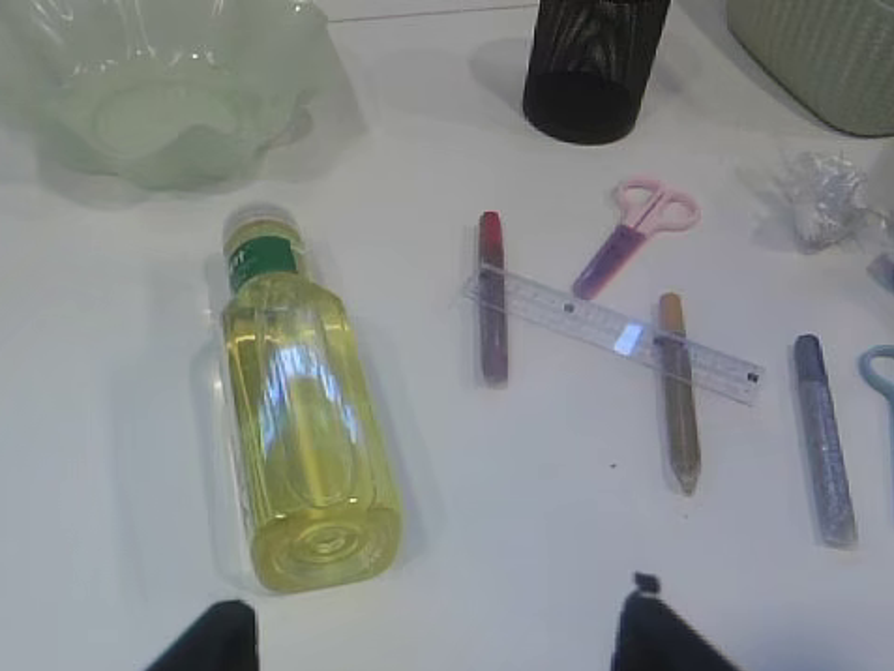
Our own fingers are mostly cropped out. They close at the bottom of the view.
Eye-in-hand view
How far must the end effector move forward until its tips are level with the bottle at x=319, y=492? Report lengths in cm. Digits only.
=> 22.4
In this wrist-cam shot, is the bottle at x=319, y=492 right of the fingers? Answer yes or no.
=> no
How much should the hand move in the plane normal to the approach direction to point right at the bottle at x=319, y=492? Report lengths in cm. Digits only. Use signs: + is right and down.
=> -4.3, 8.3
